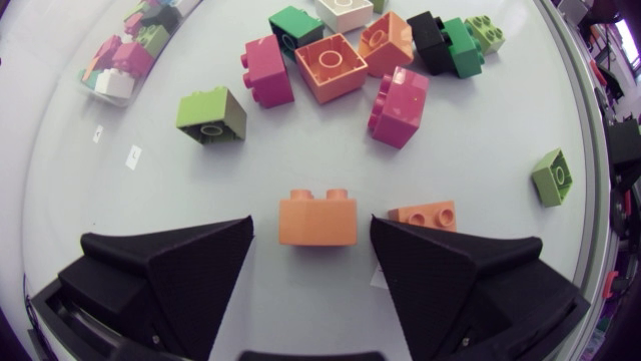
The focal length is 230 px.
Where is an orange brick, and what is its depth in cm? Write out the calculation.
Position in the image: (316, 220)
Endpoints: (279, 217), (356, 217)
Apparent span = 356 - 279 = 77 px
Real span ~ 3.1 cm
Distance from the camera = focal length * real span / apparent span = 230 * 3.1 / 77 = 9.3 cm
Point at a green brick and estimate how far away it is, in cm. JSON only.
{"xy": [212, 115], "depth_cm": 10.6}
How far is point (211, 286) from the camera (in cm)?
6.5
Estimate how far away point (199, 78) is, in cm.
15.3
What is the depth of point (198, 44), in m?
0.165
